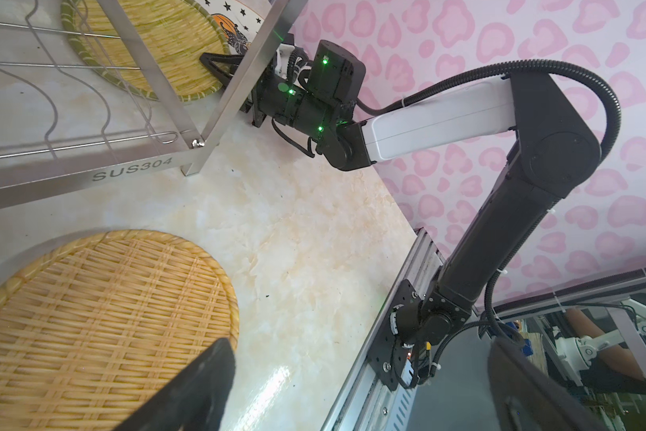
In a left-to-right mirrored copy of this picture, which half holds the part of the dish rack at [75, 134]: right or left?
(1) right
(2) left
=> 1
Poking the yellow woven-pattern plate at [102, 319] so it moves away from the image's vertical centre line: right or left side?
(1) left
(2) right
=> 2
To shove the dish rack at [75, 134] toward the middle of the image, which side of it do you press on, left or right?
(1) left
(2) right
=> 1
